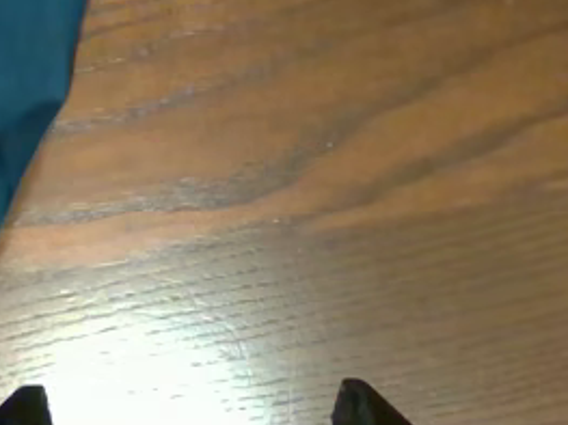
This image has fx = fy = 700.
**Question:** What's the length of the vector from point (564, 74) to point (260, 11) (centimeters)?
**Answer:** Best guess: 9.6cm.

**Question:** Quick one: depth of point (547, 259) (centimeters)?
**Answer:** 23.8cm, roughly.

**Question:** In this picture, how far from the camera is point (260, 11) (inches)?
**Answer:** It's roughly 8.7in from the lens.

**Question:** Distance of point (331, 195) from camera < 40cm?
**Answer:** yes

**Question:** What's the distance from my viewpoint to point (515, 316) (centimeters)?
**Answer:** The camera is 24.1cm from point (515, 316).

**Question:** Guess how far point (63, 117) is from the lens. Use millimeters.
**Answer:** Approximately 225mm.

